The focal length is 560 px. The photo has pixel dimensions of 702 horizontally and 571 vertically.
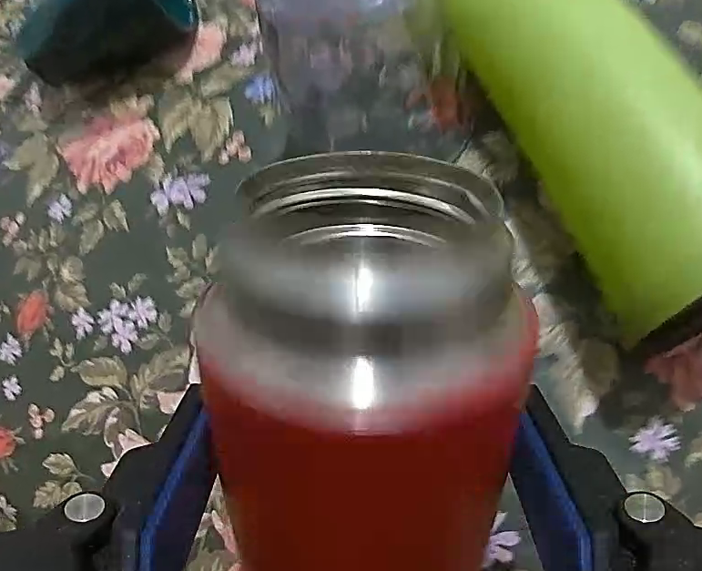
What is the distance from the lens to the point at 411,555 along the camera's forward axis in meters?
0.093

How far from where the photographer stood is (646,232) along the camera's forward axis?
13.2cm

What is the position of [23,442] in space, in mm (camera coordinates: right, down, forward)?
(-144, 70, 211)

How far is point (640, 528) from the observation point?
7.0 centimetres

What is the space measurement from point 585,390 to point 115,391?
175 mm

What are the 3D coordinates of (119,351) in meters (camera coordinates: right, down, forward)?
(-0.094, 0.028, 0.215)

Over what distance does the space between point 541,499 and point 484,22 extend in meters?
0.154

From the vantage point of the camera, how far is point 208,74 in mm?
262

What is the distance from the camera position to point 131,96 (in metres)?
0.271

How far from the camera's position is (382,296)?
8.3 centimetres

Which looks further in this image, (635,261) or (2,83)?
(2,83)

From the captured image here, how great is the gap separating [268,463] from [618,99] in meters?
0.132

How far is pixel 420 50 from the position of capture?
0.161m

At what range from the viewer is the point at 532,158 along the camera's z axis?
0.176m

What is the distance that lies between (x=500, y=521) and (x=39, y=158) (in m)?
0.285

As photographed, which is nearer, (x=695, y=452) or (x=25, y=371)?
(x=695, y=452)

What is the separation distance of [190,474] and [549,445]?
6.3cm

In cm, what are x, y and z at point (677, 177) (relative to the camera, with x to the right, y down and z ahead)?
(8.5, -2.7, 12.7)

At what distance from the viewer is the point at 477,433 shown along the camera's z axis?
0.086 meters

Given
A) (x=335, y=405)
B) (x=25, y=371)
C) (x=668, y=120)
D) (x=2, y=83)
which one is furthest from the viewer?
(x=2, y=83)

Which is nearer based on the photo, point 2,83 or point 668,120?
point 668,120

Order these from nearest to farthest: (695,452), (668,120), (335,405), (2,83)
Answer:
(335,405)
(668,120)
(695,452)
(2,83)

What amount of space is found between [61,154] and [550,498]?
284mm
